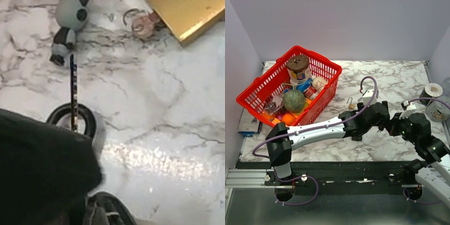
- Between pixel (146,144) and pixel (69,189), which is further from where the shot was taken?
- pixel (146,144)
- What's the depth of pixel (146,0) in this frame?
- about 355 millimeters
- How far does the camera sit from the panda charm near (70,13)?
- about 362 millimeters
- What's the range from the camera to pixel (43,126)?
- about 89 millimeters
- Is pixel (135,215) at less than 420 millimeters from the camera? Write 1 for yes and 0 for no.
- 1
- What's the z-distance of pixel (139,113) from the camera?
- about 343 millimeters
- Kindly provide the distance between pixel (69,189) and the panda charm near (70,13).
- about 285 millimeters
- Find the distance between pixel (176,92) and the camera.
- about 337 millimeters
